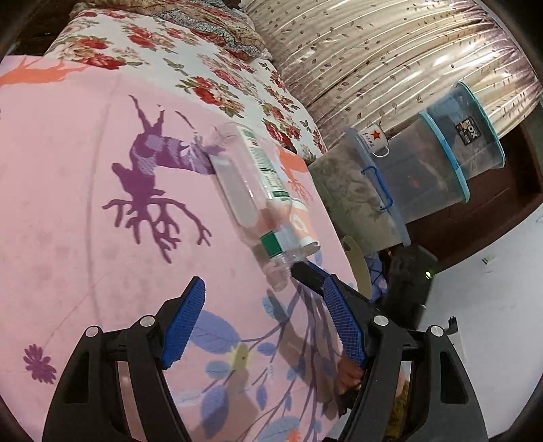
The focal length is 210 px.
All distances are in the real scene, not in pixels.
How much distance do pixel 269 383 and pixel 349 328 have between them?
0.16 m

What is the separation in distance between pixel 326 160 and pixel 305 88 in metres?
0.96

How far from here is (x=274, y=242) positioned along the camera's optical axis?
0.23 meters

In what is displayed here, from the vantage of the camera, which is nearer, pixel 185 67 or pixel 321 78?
pixel 185 67

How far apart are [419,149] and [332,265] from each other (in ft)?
1.82

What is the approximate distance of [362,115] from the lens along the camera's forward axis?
1.10 m

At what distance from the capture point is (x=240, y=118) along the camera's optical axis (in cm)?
57.5

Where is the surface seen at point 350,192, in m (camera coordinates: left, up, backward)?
(-0.293, 0.126, -0.677)

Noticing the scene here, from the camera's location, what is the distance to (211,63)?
0.67 meters

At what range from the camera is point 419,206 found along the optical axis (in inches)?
23.96

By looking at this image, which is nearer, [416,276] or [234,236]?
[416,276]

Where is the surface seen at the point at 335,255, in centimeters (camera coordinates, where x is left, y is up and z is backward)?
(-15.7, -6.1, -45.0)

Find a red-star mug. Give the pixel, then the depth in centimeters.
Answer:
(375,137), 59.1 centimeters

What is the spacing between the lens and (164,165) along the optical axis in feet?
0.68

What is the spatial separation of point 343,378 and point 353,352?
0.19 m

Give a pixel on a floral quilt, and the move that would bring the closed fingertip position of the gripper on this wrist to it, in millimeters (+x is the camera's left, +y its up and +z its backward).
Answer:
(221, 78), offset (176, 618, -517)

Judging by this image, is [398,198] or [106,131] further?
[398,198]

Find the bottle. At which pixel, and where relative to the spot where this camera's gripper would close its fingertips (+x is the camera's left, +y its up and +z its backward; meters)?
(251, 183), offset (0.016, 0.084, -0.095)

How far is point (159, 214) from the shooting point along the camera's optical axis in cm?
17.7

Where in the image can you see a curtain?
[390, 51]

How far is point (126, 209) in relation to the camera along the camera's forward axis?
0.15 m

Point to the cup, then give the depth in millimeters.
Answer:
[300,221], 292 millimeters
